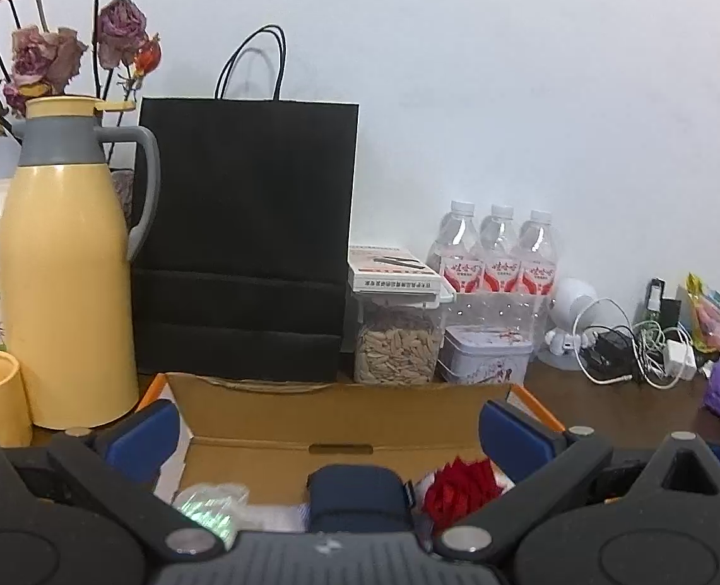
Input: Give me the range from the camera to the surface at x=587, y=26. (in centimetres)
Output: ~61 cm
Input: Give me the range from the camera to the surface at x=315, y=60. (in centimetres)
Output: ~57 cm
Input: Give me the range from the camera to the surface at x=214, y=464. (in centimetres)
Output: ~37 cm
